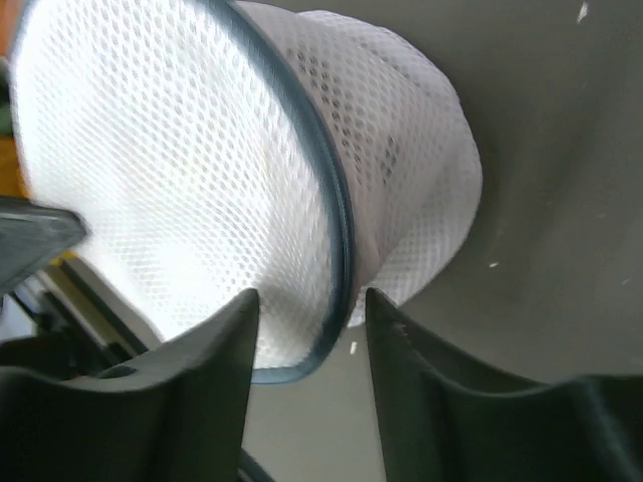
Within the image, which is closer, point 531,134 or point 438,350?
point 438,350

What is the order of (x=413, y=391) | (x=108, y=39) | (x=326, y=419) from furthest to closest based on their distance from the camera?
(x=326, y=419) → (x=108, y=39) → (x=413, y=391)

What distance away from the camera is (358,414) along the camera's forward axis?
0.731ft

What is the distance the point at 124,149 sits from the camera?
15.4cm

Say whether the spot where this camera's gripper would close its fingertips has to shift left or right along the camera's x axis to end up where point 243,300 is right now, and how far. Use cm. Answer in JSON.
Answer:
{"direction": "left", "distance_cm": 2.1}

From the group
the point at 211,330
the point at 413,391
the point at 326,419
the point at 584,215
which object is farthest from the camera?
the point at 326,419

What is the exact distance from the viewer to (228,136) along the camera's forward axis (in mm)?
129

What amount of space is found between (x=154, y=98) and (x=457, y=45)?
136 millimetres

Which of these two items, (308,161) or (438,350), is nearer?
(438,350)

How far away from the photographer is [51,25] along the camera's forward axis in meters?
0.138

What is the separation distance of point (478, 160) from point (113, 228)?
167mm

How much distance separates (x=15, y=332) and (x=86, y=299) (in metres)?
0.168

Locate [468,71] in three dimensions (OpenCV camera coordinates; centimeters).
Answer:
(6.7, -7.9, 17.8)

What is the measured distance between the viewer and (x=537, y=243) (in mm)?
165

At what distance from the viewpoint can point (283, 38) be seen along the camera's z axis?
11.6 cm

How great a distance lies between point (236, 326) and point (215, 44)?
0.083 metres

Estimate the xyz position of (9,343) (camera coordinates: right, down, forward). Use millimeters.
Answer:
(-308, 98, 384)

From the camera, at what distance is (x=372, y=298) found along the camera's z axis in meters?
0.133

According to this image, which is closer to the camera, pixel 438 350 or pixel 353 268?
pixel 438 350

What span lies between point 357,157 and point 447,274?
0.303 feet

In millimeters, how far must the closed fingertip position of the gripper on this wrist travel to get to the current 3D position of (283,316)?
14

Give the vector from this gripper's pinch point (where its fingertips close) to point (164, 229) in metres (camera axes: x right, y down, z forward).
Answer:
(-0.062, -0.026, 0.016)

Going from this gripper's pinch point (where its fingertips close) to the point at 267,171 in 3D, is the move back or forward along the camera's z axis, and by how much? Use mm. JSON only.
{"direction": "back", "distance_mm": 24}

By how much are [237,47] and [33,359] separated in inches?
16.31

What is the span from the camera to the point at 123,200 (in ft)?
0.544

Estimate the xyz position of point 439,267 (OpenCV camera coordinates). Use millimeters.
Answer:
(54, 11, 180)

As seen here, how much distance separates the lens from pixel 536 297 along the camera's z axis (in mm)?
166
